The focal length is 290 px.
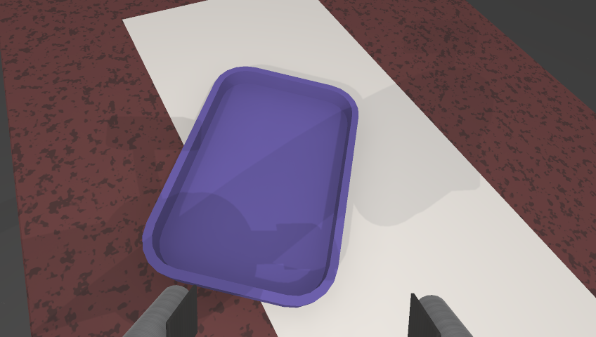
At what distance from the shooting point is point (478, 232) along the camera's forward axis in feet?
0.762

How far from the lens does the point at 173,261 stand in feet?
0.636

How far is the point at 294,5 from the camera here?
345 millimetres

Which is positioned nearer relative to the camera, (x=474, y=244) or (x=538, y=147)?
(x=474, y=244)

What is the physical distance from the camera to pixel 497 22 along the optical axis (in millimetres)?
1473

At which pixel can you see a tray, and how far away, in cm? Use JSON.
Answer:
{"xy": [258, 190], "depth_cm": 22.5}

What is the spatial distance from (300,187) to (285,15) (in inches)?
8.58

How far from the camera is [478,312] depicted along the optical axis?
20.3cm

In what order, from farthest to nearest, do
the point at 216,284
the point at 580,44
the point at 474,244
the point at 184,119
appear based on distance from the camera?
1. the point at 580,44
2. the point at 184,119
3. the point at 474,244
4. the point at 216,284

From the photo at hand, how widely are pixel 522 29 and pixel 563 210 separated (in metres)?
1.691

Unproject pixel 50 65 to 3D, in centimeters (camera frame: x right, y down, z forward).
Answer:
(-22.4, -9.3, 26.4)

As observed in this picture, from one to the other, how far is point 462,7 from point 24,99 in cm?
49.3

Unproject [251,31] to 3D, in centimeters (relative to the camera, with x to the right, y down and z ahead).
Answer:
(-5.1, -14.8, 31.5)

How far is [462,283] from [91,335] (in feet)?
0.807

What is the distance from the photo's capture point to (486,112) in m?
0.297

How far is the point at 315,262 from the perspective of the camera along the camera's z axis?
0.668ft

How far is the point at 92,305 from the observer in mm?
180

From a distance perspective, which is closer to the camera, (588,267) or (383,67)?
(588,267)
